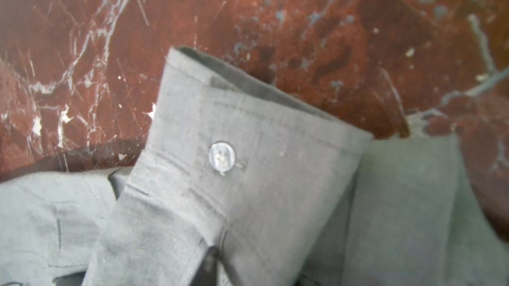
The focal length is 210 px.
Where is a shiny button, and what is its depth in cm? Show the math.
Pixel: (221, 155)
Opposite edges: (214, 143), (230, 169)
Apparent size = √((230 - 214)² + (169 - 143)²) = 31 px
Actual size ≈ 1.3 cm
Distance = focal length × actual size / apparent size = 210 × 1.3 / 31 = 8.8 cm
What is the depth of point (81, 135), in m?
0.18
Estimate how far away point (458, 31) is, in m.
0.07
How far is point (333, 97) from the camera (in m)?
0.09
